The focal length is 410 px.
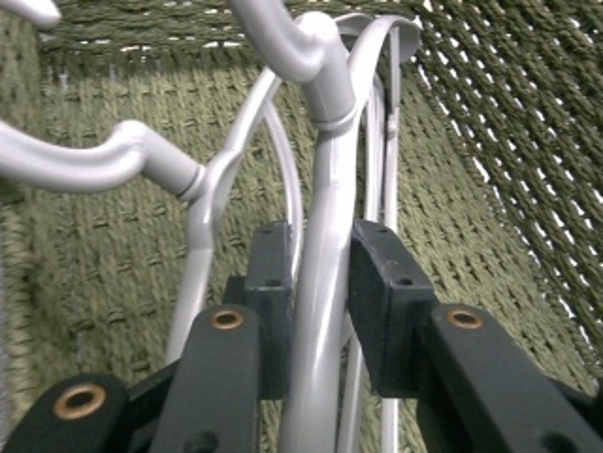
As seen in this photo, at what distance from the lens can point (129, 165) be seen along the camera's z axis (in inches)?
3.94

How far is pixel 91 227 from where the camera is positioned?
0.611 feet

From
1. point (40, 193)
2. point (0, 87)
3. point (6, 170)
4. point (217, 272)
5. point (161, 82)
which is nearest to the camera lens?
point (6, 170)

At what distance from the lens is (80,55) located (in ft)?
0.74

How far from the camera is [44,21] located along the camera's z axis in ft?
0.29

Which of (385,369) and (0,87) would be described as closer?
(385,369)

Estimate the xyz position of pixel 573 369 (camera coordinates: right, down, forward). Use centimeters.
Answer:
(14.2, 7.4, 21.7)

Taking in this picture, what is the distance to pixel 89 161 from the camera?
0.09 metres

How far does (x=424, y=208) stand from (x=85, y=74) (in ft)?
0.69

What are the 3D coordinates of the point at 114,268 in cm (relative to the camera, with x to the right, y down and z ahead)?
(-8.4, 1.9, 18.0)

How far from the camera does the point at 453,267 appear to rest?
9.01 inches

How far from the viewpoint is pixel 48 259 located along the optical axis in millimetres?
145

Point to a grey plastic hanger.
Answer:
[325, 312]

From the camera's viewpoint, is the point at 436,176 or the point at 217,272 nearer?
the point at 217,272

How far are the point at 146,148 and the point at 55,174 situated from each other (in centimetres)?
2.4

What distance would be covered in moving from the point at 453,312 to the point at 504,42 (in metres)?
0.22

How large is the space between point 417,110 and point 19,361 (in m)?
0.26

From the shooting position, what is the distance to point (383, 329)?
0.257 ft
